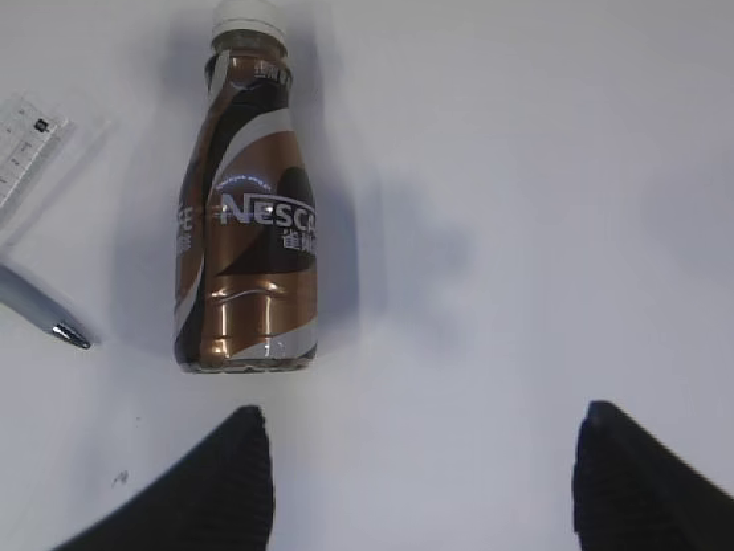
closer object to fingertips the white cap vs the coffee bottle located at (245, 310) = coffee bottle
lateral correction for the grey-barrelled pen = left
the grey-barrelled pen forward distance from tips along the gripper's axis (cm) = 17.2
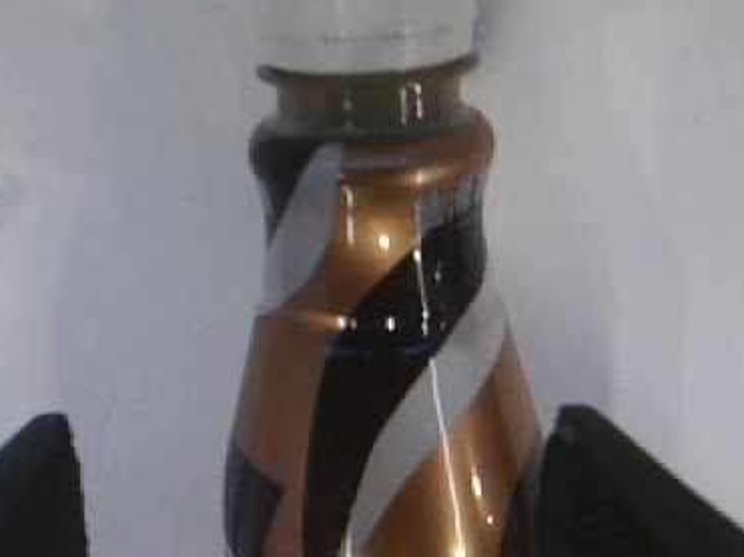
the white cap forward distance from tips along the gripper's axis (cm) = 3.2
